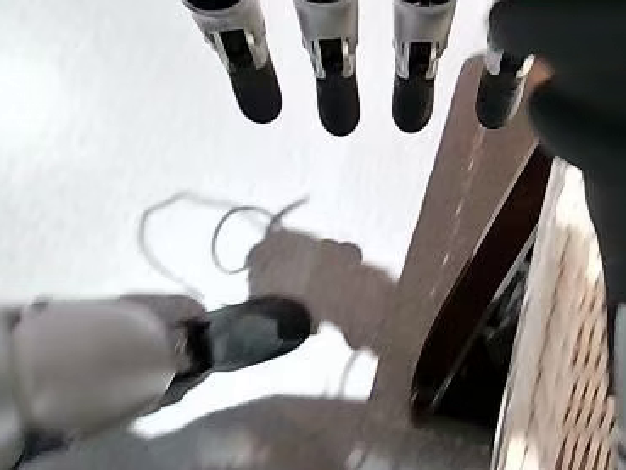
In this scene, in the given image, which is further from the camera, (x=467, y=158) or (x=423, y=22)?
(x=467, y=158)

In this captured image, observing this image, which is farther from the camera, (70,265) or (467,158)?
(467,158)

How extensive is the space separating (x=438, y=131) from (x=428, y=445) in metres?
0.35

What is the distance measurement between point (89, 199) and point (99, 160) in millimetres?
41

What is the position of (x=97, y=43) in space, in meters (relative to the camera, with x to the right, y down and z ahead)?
(-0.219, -0.195, 0.576)

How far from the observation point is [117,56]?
1.889ft

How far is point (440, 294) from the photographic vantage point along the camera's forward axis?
1.877 ft

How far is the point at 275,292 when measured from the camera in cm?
55.2

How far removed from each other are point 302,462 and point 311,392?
0.07m

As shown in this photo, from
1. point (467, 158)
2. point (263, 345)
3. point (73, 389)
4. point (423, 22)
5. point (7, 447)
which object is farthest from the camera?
point (467, 158)

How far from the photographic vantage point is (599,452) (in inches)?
7.28

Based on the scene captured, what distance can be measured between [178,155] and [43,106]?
13.6cm

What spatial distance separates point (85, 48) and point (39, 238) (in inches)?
7.86

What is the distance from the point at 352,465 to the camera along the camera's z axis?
20.83 inches

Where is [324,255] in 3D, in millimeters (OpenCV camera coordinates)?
(13, 22, 566)

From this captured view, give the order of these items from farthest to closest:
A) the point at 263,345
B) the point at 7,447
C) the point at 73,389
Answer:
the point at 263,345
the point at 73,389
the point at 7,447

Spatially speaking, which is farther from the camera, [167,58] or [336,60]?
[167,58]

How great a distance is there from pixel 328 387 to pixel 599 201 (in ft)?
1.65

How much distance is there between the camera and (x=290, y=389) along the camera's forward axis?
0.54 metres

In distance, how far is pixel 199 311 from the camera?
53.9cm

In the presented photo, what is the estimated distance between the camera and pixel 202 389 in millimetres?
533

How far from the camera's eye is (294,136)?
1.923 ft

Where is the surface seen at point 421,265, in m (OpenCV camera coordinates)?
(0.120, 0.034, 0.576)
